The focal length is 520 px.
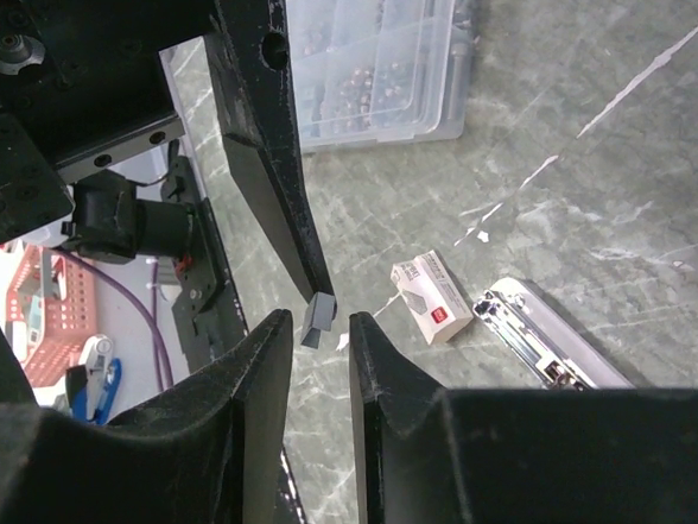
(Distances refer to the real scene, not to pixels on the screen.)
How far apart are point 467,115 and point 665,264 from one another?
0.491 feet

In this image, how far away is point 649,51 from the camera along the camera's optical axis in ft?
0.84

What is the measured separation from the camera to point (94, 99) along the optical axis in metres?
0.16

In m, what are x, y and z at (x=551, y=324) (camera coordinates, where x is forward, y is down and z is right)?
(0.270, 0.033, 0.105)

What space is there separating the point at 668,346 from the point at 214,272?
0.42 m

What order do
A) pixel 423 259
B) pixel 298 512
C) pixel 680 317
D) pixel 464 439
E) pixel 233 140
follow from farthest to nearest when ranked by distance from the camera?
1. pixel 298 512
2. pixel 423 259
3. pixel 680 317
4. pixel 233 140
5. pixel 464 439

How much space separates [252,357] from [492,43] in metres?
0.29

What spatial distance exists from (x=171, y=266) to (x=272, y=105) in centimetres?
53.1

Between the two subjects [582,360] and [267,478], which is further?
[582,360]

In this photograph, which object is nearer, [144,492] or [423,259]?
[144,492]

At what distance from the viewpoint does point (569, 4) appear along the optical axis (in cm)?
28.8

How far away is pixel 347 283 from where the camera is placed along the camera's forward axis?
0.40m

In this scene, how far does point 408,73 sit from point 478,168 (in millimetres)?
73

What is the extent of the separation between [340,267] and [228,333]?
0.575 feet

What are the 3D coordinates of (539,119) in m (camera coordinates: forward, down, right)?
(0.295, -0.082, 0.109)

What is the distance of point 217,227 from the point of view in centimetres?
56.5

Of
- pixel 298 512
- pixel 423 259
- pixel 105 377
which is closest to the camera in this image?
pixel 423 259

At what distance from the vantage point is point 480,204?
0.32m

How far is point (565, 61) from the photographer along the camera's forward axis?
28.7cm

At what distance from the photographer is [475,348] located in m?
0.31

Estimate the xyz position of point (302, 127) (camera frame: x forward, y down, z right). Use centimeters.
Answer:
(39.0, -10.2, -3.6)

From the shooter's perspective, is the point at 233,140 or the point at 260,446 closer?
the point at 260,446

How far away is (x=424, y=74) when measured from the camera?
0.31 m
